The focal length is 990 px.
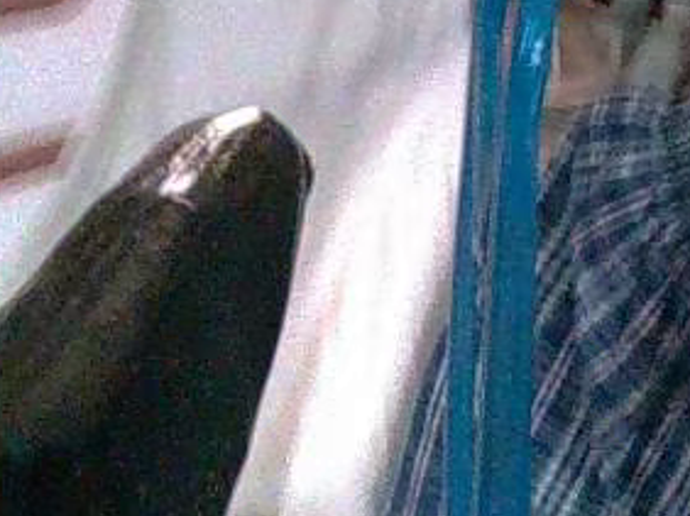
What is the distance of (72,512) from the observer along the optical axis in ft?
0.23

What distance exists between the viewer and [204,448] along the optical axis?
84 mm

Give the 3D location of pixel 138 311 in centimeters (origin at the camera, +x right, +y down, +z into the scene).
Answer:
(-1.4, 0.4, 7.3)

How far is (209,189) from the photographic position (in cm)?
8.5

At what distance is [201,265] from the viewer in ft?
0.26

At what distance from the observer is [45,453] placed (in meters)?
0.07

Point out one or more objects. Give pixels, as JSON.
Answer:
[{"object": "blue hanger", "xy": [537, 47]}]

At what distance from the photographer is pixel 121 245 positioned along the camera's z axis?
0.08 m

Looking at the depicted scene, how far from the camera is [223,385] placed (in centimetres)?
8.7

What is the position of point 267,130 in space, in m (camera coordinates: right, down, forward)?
(-0.007, -0.012, 0.098)

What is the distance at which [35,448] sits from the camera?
0.07 metres
